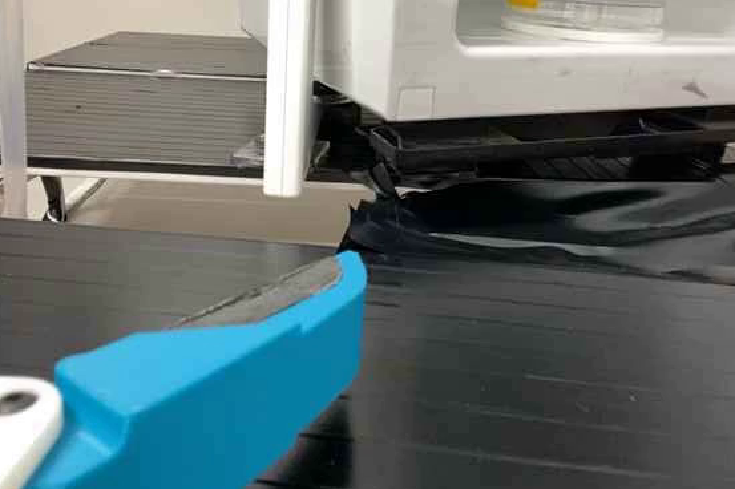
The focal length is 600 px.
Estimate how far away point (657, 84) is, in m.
0.35
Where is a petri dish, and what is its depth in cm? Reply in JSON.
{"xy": [548, 15], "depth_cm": 34.8}
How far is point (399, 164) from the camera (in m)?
0.30
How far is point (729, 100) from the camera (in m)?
0.38
